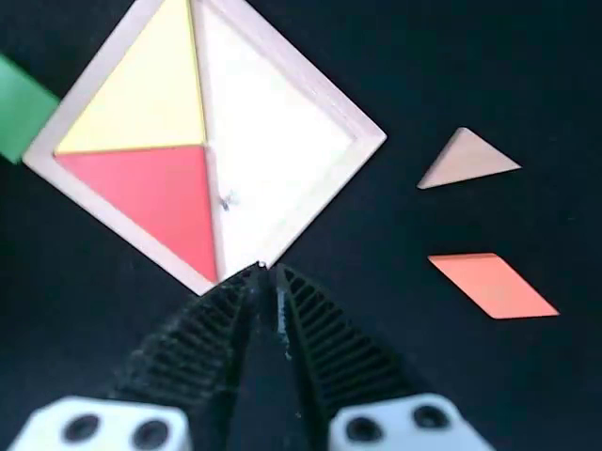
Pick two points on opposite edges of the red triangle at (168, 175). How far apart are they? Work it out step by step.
Real span ≈ 4.8 cm
Edges: (134, 221), (191, 146)
Apparent span = √((191 − 134)² + (221 − 146)²) = 94 px
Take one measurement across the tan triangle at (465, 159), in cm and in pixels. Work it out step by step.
Real span ≈ 2.7 cm
Edges: (459, 127), (469, 179)
Apparent span = √((469 − 459)² + (179 − 127)²) = 53 px
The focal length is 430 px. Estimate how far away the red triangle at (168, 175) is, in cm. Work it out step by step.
Depth = focal length × real span ÷ apparent span = 430 × 4.8 ÷ 94 = 22.0 cm
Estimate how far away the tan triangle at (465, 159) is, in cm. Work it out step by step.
Depth = focal length × real span ÷ apparent span = 430 × 2.7 ÷ 53 = 21.9 cm
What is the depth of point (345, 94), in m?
0.208
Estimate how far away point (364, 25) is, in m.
0.201
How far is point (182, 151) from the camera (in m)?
0.210
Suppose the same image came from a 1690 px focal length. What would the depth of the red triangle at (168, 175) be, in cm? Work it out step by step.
Depth = focal length × real span ÷ apparent span = 1690 × 4.8 ÷ 94 = 86.3 cm
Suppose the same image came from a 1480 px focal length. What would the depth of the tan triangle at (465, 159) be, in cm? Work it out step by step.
Depth = focal length × real span ÷ apparent span = 1480 × 2.7 ÷ 53 = 75.4 cm
